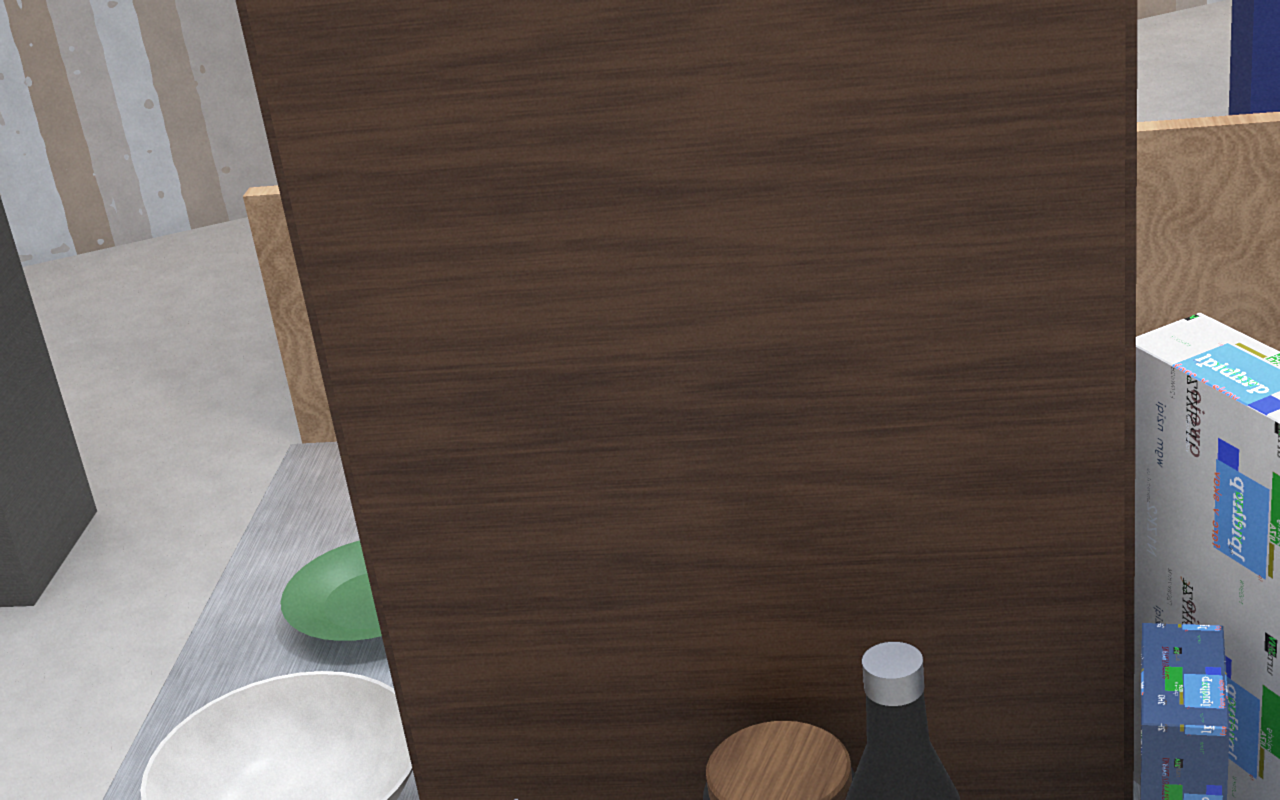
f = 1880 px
Input: Work out whether the point at (1233, 21) or the point at (626, 734) is the more distant one.
Output: The point at (1233, 21)
Input: Are the camera and the point at (413, 527) separated by more than 50cm? True or false?
Output: True
Input: Checking: how far is the point at (518, 600) from my camera right now?
Output: 109.1cm
Input: The point at (976, 715) — depth?
Output: 110.0cm
Input: In this picture, how far from the camera is the point at (822, 345)?
Output: 99.1cm
